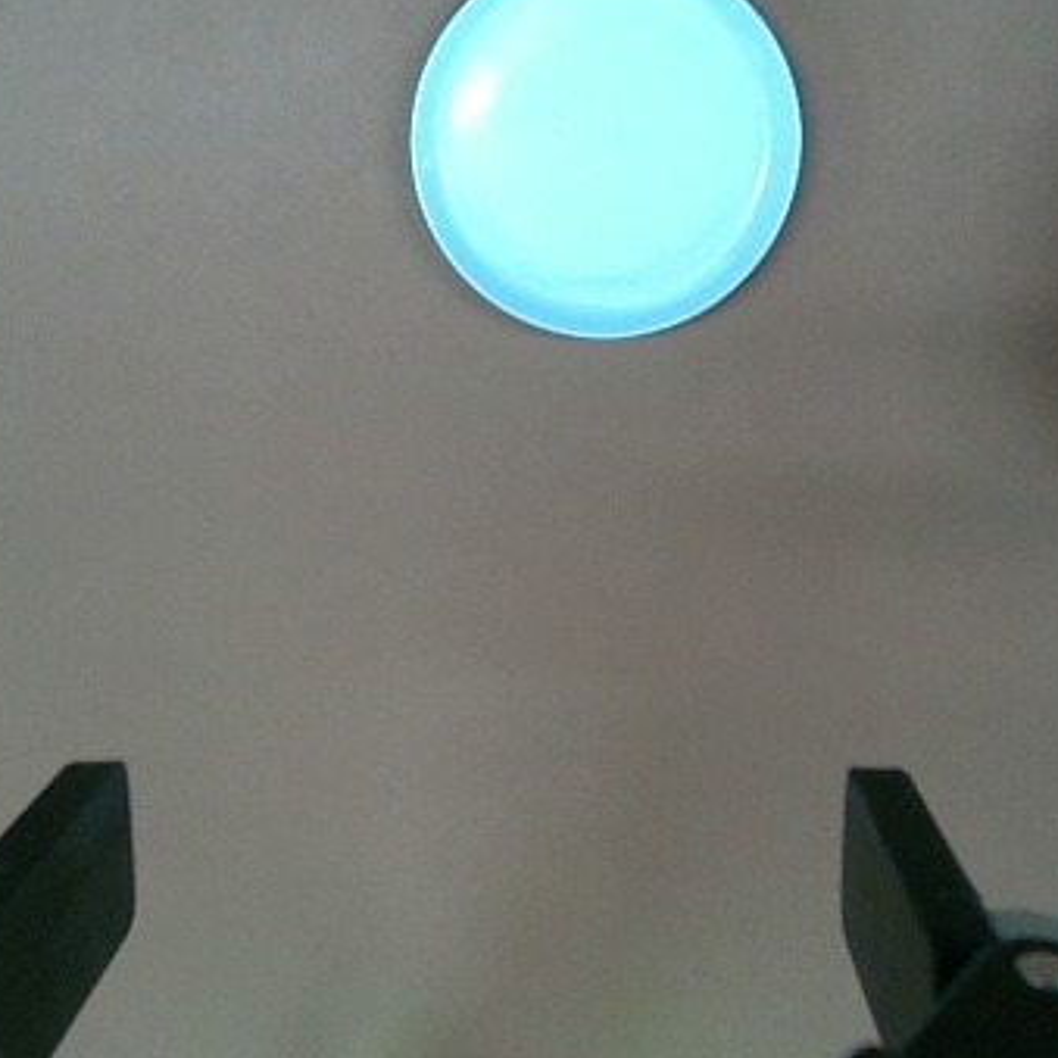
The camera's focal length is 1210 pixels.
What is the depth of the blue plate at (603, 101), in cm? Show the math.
Actual size ≈ 18.5 cm
Edge pixels: (413, 142), (800, 142)
Size in the image = 800 - 413 = 387 px
Distance from the camera = focal length * actual size / size in the image = 1210 * 18.5 / 387 = 57.8 cm
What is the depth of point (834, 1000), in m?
0.665
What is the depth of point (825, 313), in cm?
60.3
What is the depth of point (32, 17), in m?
0.597
